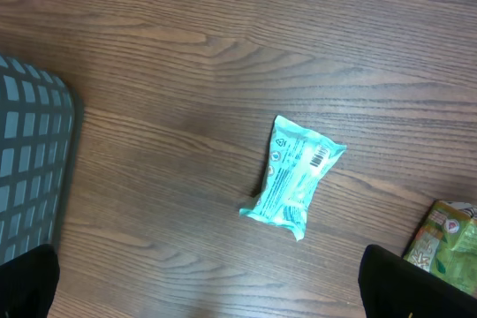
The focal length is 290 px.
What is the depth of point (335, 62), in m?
0.331
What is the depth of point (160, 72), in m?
0.371
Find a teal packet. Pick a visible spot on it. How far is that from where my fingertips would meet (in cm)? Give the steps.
Where the fingertips would meet: pixel (200, 261), depth ≈ 9.5 cm
Teal packet: pixel (305, 154), depth ≈ 32.7 cm
Forward = object depth - fingertip depth = 32.7 - 9.5 = 23.2 cm
Right of the fingertips ≈ 11.7 cm
Down from the fingertips ≈ -4.1 cm
Total distance = √(forward² + right² + down²) = √(23.2² + 11.7² + (-4.1)²) = 26.3 cm
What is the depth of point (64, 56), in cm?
39.3
